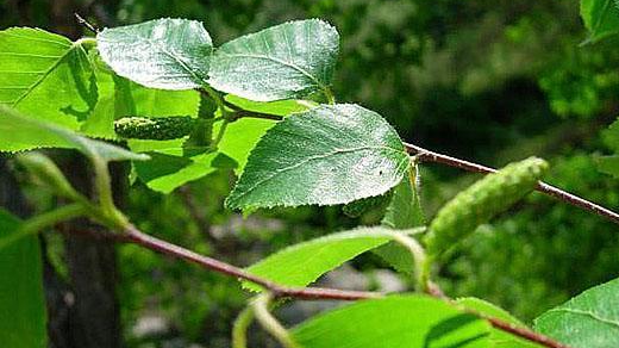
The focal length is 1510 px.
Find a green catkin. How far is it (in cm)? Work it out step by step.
Position in the image: (482, 203)
Opposite edges: (425, 244), (543, 160)
Span in the image = √((543 - 425)² + (244 - 160)²) = 145 px
Real span ≈ 3.0 cm
Depth = focal length × real span / span in the image = 1510 × 3.0 / 145 = 31.2 cm
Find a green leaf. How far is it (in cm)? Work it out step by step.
Position in the image: (321, 161)
Opposite edges: (226, 199), (400, 142)
Span in the image = √((400 - 226)² + (199 - 142)²) = 183 px
Real span ≈ 4.6 cm
Depth = focal length × real span / span in the image = 1510 × 4.6 / 183 = 38.0 cm
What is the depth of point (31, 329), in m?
0.312
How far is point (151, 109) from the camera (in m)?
0.437
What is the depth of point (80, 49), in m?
0.417
